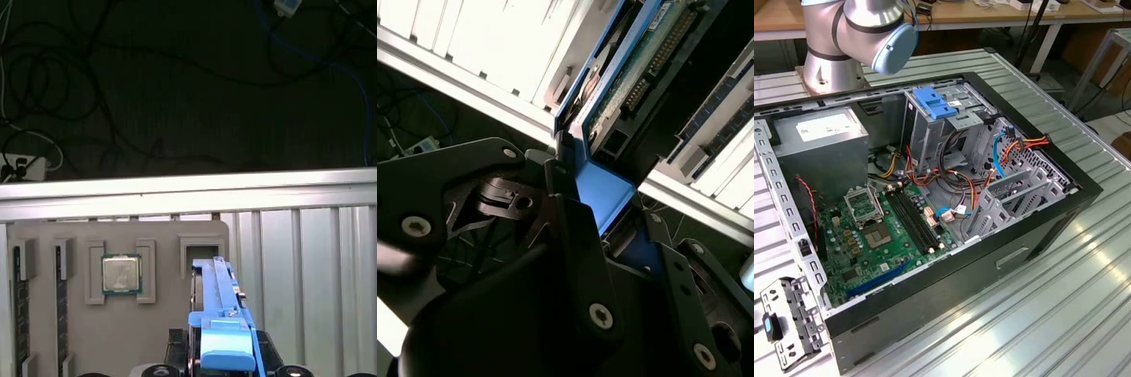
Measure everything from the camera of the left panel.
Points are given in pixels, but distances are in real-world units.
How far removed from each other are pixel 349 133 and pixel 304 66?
0.263m

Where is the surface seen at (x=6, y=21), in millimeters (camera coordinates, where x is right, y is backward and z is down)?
(-563, -1192, -519)

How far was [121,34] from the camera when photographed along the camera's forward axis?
3.917ft

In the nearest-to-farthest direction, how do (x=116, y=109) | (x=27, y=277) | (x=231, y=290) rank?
(x=231, y=290) < (x=27, y=277) < (x=116, y=109)

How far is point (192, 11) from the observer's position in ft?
3.934

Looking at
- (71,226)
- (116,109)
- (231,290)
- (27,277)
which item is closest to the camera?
(231,290)

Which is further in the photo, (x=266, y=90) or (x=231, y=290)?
(x=266, y=90)

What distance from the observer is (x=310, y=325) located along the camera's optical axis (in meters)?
0.365

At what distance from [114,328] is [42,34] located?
1.107 metres

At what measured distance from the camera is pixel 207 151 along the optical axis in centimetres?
120.0

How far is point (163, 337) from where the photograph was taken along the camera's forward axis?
0.353m

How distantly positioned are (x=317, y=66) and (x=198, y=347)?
4.083ft

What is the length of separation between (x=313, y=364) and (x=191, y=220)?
189 mm

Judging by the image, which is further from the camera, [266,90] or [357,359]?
[266,90]

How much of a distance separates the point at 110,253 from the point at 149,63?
3.151ft

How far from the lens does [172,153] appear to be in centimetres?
119.6

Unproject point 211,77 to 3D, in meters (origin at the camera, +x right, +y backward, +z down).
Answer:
(0.073, -1.203, -0.352)

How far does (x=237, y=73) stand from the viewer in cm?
120.6

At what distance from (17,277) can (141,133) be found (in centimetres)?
89.9

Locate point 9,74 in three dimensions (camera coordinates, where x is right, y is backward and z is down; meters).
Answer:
(-0.559, -1.191, -0.355)

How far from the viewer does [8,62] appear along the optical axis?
1.191m

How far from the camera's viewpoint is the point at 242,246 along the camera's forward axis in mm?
366
